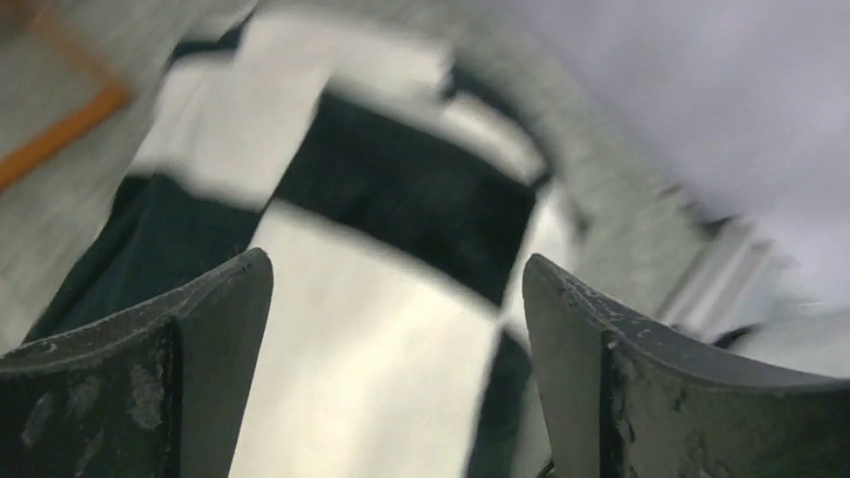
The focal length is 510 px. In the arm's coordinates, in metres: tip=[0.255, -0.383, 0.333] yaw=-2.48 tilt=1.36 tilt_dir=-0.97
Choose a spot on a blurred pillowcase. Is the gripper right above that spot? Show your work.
Blurred pillowcase: at (415, 184)
Going straight down, the gripper lands at: (336, 340)
Gap right in the image ≈ 0.041 m
Gap up in the image ≈ 0.098 m
Image right, in the arm's axes = (cos(yaw), sin(yaw)) = (cos(-2.48), sin(-2.48)) = (-0.789, -0.614)
Image up, in the arm's axes = (-sin(yaw), cos(yaw)) = (0.614, -0.789)
Move = gap right × image right + gap up × image up = 0.041 × (-0.789, -0.614) + 0.098 × (0.614, -0.789) = (0.028, -0.102) m
New position = tip + move = (0.255, -0.383) + (0.028, -0.102) = (0.283, -0.485) m
Length of the move = √(0.028² + (-0.102)²) = 0.106 m
Lined up (within 0.02 m)? 0.106 ≥ 0.02, so no
